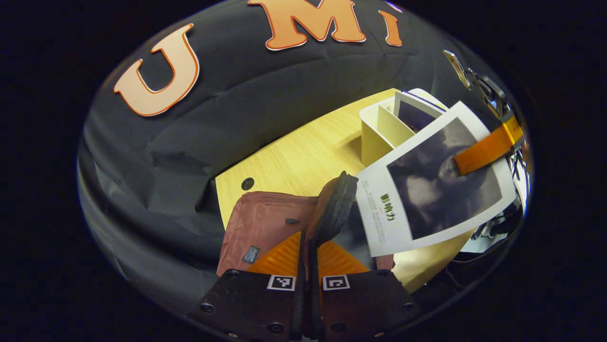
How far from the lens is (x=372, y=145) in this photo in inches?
14.05

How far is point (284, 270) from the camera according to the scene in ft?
0.26

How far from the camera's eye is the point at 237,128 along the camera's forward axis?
0.46m

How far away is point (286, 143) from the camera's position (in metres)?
0.61

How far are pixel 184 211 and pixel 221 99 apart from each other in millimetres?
485

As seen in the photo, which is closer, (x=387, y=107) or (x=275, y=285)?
(x=275, y=285)

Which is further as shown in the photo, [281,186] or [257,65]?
[281,186]

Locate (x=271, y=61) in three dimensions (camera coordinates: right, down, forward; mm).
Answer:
(-84, -357, 304)

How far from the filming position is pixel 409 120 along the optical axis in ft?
1.01

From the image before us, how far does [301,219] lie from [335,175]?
203 mm

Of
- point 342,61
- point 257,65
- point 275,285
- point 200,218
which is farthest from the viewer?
point 200,218

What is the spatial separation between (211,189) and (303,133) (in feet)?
1.58

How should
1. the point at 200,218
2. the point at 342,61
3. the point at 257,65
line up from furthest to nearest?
1. the point at 200,218
2. the point at 342,61
3. the point at 257,65

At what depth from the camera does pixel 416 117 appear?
27.7 cm

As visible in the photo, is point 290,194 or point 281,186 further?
point 281,186

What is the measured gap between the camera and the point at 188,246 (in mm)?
428

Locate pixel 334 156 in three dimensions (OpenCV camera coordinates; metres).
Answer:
(0.111, -0.070, 0.515)

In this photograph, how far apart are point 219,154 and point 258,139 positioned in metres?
0.16

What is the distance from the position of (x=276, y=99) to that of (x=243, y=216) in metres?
0.41

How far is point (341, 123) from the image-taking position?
59.9 centimetres

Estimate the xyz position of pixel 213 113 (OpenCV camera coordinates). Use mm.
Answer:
(-267, -207, 365)

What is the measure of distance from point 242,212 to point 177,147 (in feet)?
1.15

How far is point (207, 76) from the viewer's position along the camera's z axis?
254 millimetres
